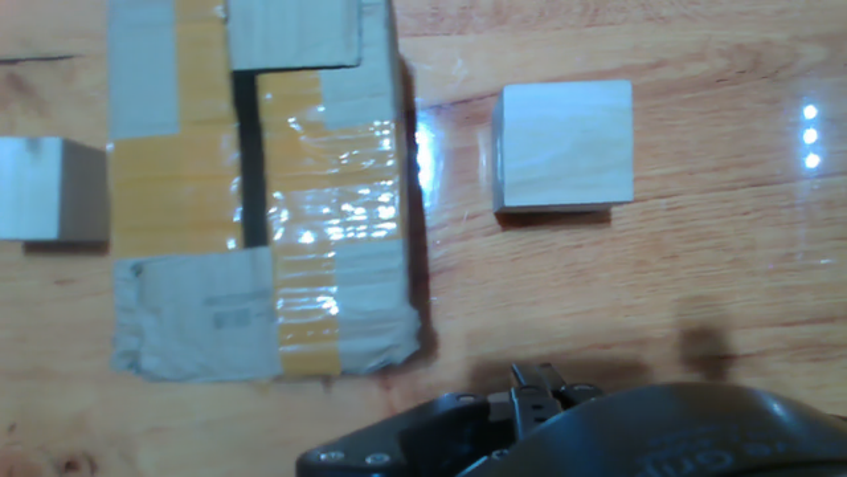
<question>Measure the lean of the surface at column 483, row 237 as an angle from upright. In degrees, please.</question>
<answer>90°.</answer>
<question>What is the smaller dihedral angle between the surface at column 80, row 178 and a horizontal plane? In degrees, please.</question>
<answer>89°.</answer>
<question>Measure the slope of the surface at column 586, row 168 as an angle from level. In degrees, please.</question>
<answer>1°.</answer>
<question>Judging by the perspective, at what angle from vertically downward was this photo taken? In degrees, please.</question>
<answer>2°.</answer>
